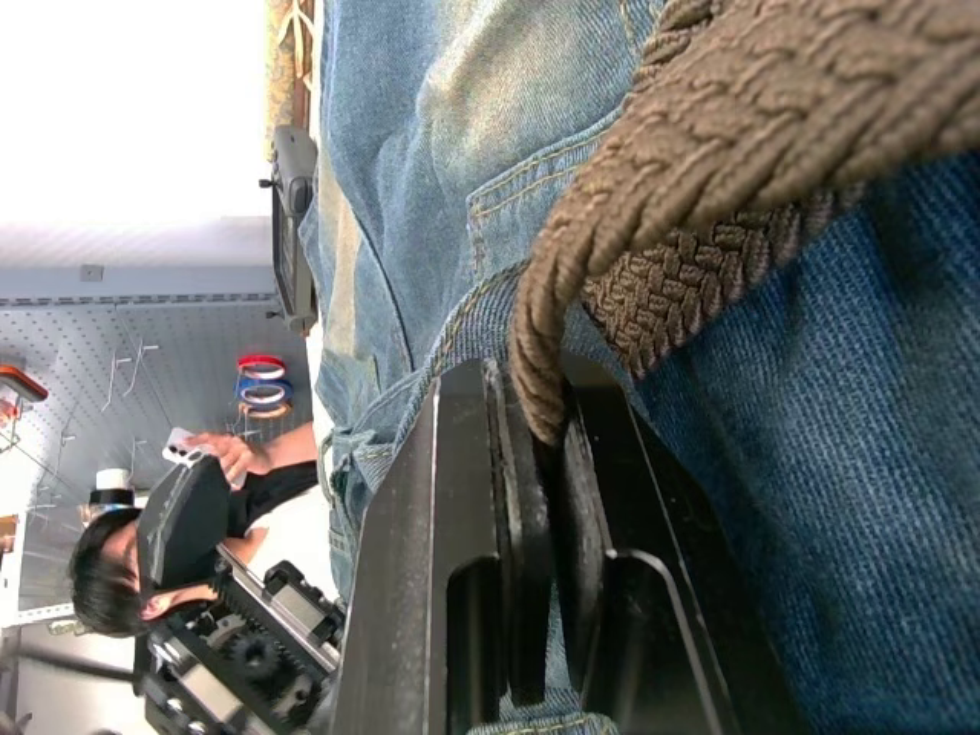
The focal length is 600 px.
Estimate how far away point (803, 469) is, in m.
0.080
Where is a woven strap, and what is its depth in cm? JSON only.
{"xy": [767, 106], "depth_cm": 6.2}
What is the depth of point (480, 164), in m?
0.163
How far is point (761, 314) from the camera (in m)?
0.083
